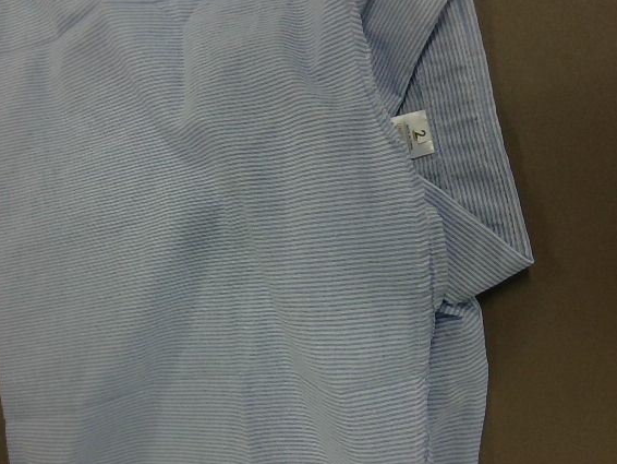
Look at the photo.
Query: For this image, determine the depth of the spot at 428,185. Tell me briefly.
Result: Close to 11.2 inches.
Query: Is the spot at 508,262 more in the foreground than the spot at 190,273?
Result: Yes.
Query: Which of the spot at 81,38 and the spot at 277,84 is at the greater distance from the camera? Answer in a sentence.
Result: The spot at 81,38 is further.
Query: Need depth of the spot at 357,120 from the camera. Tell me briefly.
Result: 10.5 inches from the camera.
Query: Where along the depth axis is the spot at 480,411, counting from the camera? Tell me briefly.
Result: Roughly 10.9 inches from the viewpoint.
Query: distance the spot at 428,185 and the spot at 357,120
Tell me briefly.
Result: Close to 2.2 inches.
